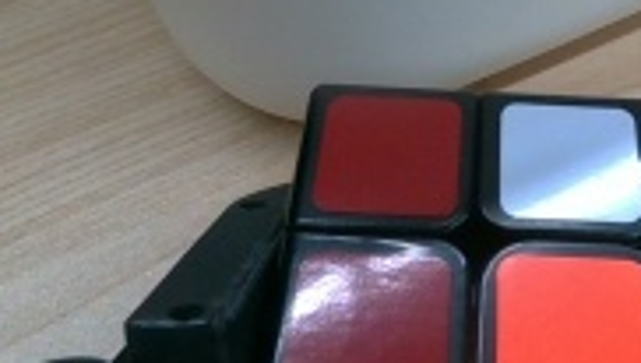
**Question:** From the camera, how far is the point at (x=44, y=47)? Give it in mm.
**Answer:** 176 millimetres

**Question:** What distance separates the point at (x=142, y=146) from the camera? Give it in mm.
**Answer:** 158 millimetres

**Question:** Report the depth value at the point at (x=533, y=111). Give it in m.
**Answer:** 0.092 metres

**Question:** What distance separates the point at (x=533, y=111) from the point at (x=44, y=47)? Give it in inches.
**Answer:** 4.7 inches

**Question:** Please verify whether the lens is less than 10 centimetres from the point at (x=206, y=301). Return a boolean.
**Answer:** true

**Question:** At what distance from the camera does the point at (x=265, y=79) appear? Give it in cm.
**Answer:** 13.0 centimetres

